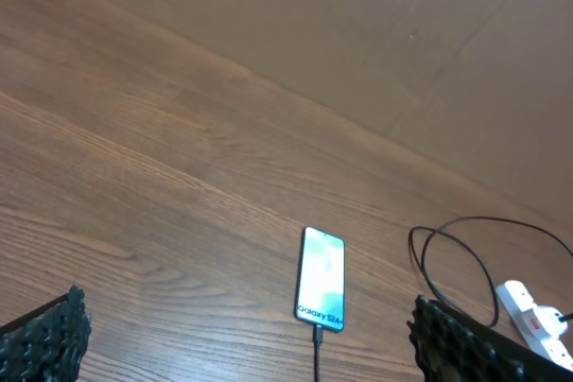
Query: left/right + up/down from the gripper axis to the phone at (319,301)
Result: The alignment correction needed for the phone at (319,301) in the gripper frame is 96 mm right and 290 mm down.
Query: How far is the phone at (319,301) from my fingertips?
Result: The phone at (319,301) lies roughly 432 mm from the fingertips.
